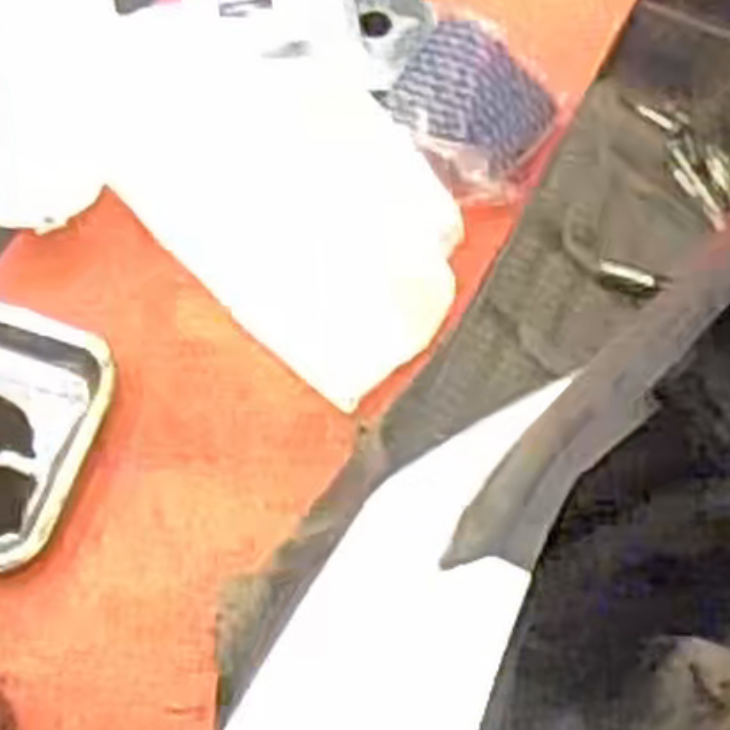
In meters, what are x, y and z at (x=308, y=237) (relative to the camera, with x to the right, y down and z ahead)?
(-0.045, -0.102, 1.100)

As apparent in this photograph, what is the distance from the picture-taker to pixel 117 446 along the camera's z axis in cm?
99.9

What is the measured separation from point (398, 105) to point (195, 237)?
195 mm

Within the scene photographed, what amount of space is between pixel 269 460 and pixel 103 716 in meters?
0.21

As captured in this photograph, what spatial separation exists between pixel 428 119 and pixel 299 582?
1.321ft

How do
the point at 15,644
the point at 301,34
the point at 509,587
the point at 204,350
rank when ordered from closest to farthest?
the point at 509,587 < the point at 15,644 < the point at 204,350 < the point at 301,34

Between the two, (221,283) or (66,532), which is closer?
(66,532)

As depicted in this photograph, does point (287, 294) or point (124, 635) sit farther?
point (287, 294)

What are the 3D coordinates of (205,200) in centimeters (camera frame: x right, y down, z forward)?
(-12.8, -13.2, 111.4)

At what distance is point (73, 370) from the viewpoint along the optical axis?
3.351ft

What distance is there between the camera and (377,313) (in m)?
1.08

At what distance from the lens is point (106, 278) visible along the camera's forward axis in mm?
1037

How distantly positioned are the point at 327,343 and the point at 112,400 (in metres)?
0.18

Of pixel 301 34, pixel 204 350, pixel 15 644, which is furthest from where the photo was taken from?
pixel 301 34

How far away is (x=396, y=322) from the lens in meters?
1.08

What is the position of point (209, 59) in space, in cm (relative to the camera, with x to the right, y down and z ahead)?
(-12.8, -25.2, 114.3)

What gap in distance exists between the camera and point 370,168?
1.10 meters

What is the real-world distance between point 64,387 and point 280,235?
0.696 feet

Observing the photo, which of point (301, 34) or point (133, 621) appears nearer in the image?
point (133, 621)

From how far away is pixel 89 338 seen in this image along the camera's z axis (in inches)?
40.29

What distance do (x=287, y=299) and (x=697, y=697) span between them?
0.67 meters

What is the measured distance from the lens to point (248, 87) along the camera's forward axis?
3.714 ft

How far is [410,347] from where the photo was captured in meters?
1.07
